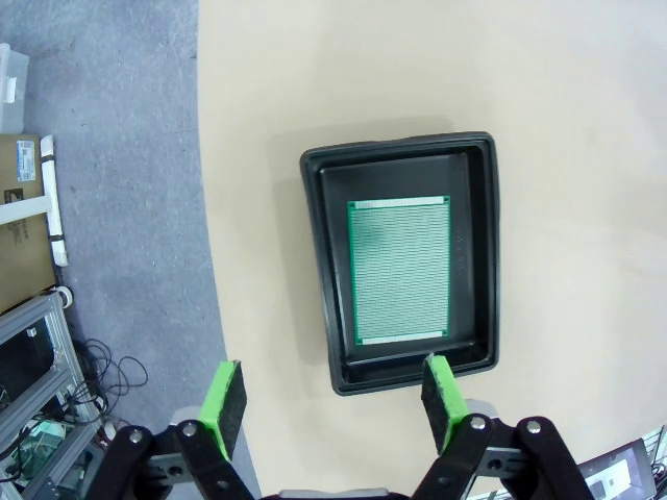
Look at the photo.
Which is closer to the camera if you compare pixel <182, 355> and pixel <99, 164>? Tell me briefly.
Answer: Looking at pixel <182, 355> and pixel <99, 164>, what sits nearer the lens is pixel <99, 164>.
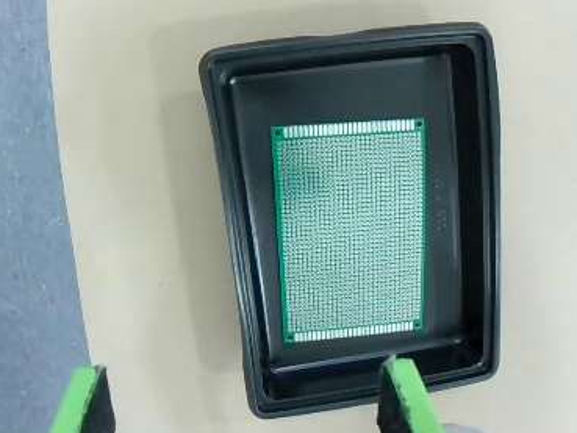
Which is closer to the camera if you compare pixel <93, 71> and pixel <89, 430>? Tell me briefly.
Answer: Looking at pixel <93, 71> and pixel <89, 430>, what sits nearer the lens is pixel <89, 430>.
